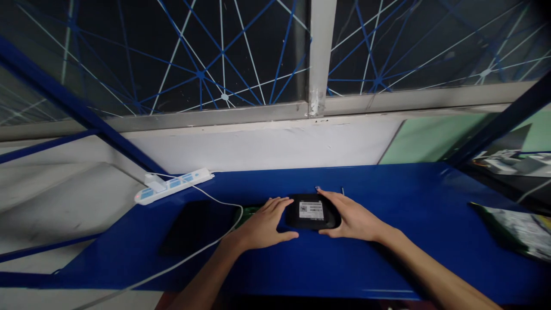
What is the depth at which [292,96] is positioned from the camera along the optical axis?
0.434 metres

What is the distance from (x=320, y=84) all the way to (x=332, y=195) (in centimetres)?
40.1

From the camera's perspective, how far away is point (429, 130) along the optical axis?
0.423m

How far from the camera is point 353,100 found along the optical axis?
45.2 cm

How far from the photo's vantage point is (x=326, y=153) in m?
0.505

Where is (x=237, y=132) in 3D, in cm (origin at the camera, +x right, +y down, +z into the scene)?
(-14.1, -9.0, 43.6)

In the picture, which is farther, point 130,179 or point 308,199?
point 130,179

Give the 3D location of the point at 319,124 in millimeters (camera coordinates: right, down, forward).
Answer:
(117, -116, 413)

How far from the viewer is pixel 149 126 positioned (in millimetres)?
513

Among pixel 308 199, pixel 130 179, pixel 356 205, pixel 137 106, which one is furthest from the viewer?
pixel 130 179

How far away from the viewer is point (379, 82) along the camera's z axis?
429mm

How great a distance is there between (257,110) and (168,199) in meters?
0.513

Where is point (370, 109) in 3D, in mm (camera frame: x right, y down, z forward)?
(317, -208, 480)

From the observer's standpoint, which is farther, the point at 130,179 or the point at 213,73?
the point at 130,179

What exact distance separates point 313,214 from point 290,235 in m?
0.081

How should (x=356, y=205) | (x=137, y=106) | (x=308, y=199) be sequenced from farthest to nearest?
1. (x=137, y=106)
2. (x=308, y=199)
3. (x=356, y=205)

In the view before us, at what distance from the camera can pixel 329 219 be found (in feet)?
1.028

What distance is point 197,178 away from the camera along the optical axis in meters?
0.524

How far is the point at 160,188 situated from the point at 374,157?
2.627ft

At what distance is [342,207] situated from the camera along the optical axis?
29.7 cm

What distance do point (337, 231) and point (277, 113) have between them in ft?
1.479

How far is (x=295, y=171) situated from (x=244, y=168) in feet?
0.715

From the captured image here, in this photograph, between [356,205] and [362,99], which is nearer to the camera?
[356,205]
